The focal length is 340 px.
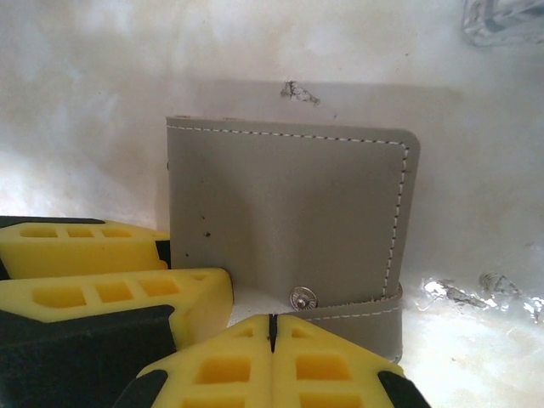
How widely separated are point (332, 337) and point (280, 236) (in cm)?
3.3

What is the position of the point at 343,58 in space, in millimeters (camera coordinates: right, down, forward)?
(20, -43, 95)

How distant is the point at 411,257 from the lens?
0.339ft

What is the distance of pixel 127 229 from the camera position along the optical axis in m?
0.126

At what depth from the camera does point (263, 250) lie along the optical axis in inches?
4.05

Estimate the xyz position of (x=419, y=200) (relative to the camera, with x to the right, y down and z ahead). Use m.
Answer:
(0.043, -0.002, 0.098)

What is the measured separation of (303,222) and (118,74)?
9.3 cm

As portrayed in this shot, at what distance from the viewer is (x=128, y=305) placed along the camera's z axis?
7.7cm

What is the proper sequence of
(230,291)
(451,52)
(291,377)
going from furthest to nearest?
(230,291) > (451,52) > (291,377)

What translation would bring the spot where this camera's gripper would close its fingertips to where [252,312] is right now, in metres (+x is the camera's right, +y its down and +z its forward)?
(-0.007, 0.000, 0.018)

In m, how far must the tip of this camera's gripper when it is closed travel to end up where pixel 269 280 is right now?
0.017

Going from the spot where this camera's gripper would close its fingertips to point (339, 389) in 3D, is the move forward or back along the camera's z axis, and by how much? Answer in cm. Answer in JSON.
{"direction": "back", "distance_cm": 3.4}

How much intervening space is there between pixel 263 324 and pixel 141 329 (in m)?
0.029

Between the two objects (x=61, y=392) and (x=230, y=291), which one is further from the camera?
(x=230, y=291)

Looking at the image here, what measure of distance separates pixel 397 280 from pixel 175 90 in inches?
3.80

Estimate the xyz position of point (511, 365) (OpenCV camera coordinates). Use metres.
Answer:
(0.073, 0.048, 0.101)

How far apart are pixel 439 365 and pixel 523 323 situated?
0.095ft

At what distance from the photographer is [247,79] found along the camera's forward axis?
108mm

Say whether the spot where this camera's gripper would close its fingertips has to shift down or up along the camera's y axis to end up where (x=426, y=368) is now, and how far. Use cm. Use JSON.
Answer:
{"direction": "down", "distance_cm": 1.9}

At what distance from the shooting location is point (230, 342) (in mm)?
75

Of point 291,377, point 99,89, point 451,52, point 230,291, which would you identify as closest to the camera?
point 291,377

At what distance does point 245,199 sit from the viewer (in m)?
0.100

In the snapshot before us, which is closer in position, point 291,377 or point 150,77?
point 291,377

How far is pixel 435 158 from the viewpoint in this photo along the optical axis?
0.093 meters

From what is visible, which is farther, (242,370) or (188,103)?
(188,103)

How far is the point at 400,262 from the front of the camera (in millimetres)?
88
